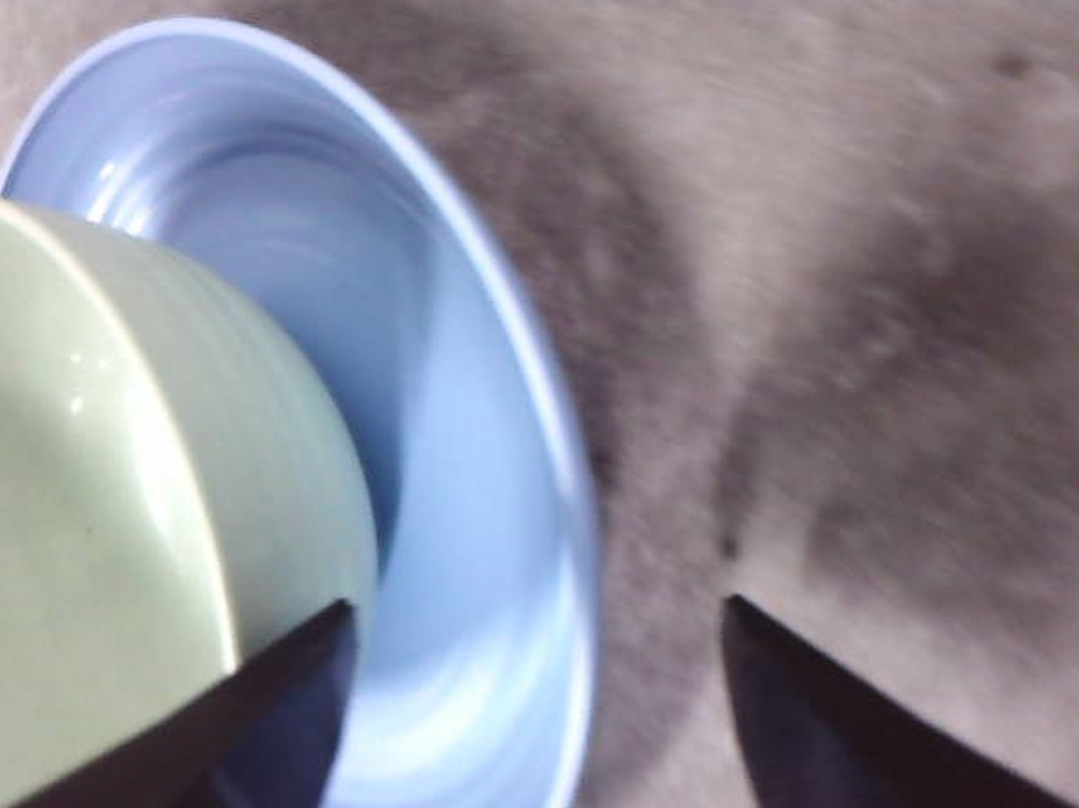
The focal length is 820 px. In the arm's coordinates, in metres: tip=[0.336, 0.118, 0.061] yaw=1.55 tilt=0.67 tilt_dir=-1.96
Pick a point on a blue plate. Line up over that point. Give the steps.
Blue plate: pixel (200, 136)
Where the gripper would land: (597, 595)
Gap right in the picture: about -0.101 m
Gap up in the picture: about 0.083 m
Picture right, in the arm's axes = (cos(yaw), sin(yaw)) = (cos(1.55), sin(1.55)) = (0.021, 1.000)
Picture up, in the arm's axes = (-sin(yaw), cos(yaw)) = (-1.000, 0.021)
Move = gap right * picture right + gap up * picture up = -0.101 * (0.021, 1.000) + 0.083 * (-1.000, 0.021) = (-0.085, -0.099) m
Goal = tip + move = (0.336, 0.118) + (-0.085, -0.099) = (0.251, 0.019) m
Length of the move = sqrt((-0.085)^2 + (-0.099)^2) = 0.130 m
Lined up before moving (within 0.02 m)? 0.130 >= 0.02, so no
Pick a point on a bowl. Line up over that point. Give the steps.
Bowl: pixel (155, 493)
Where the gripper would land: (597, 595)
Gap right in the picture: about -0.124 m
Gap up in the picture: about 0.000 m
Picture right, in the arm's axes = (cos(yaw), sin(yaw)) = (cos(1.55), sin(1.55)) = (0.021, 1.000)
Picture up, in the arm's axes = (-sin(yaw), cos(yaw)) = (-1.000, 0.021)
Move = gap right * picture right + gap up * picture up = -0.124 * (0.021, 1.000) + 0.000 * (-1.000, 0.021) = (-0.003, -0.124) m
Goal = tip + move = (0.336, 0.118) + (-0.003, -0.124) = (0.333, -0.006) m
Length of the move = sqrt((-0.003)^2 + (-0.124)^2) = 0.124 m
Lined up before moving (within 0.02 m)? 0.124 >= 0.02, so no
